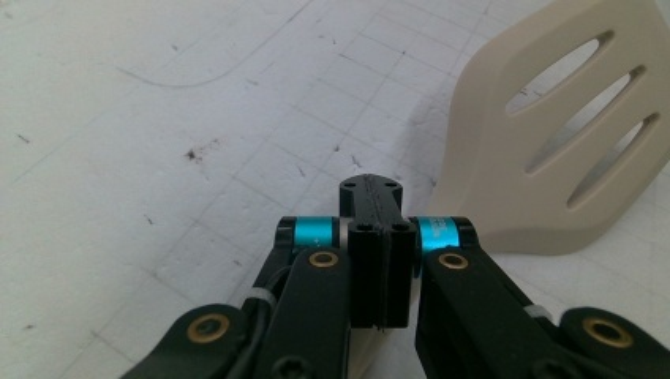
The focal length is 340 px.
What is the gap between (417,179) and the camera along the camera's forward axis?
128 mm

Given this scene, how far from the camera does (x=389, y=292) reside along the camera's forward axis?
0.246 feet

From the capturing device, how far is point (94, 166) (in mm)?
116

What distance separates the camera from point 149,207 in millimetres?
111

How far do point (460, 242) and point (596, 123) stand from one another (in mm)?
81

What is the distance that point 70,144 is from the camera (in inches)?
4.67

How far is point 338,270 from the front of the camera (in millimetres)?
65

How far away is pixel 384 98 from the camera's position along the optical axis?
147mm

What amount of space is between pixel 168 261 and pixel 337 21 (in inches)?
5.32

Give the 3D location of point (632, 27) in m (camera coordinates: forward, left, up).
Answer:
(0.099, -0.086, 0.047)

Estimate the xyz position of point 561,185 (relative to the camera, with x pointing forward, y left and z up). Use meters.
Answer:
(0.101, -0.067, 0.001)

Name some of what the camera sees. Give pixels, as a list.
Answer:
- slotted blade (569, 135)

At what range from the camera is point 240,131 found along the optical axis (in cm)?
13.0

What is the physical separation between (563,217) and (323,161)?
0.266 ft

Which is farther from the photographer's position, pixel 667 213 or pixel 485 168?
pixel 667 213

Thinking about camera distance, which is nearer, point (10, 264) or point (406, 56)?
point (10, 264)

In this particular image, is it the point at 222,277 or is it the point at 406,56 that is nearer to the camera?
the point at 222,277

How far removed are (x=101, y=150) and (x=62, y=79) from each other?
0.133 feet
